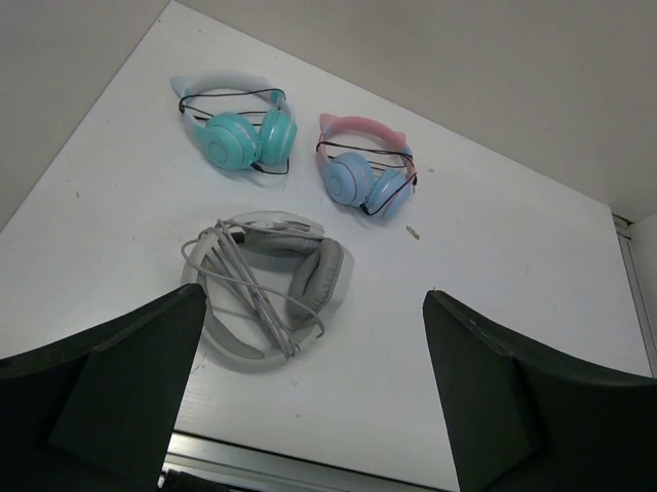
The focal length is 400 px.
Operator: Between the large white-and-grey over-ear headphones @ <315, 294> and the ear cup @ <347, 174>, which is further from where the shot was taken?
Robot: the ear cup
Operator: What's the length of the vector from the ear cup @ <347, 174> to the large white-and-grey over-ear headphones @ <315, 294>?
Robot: 220 mm
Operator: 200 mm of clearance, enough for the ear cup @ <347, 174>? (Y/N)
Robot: Y
